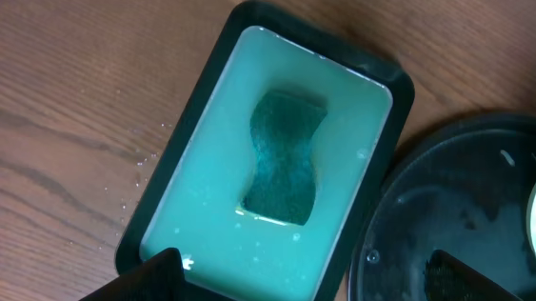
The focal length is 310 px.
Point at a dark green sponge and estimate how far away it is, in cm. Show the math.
Location: (288, 114)
Opposite edges: (274, 218), (292, 93)
Size in the image = √((292 − 274)² + (218 − 93)²) = 126 px
True size ≈ 11.6 cm
Distance = focal length × true size / size in the image = 310 × 11.6 / 126 = 28.5 cm
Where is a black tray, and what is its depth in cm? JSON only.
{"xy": [451, 208], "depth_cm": 33.2}
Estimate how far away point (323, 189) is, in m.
0.313
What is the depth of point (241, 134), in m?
0.304
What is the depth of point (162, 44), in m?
0.303
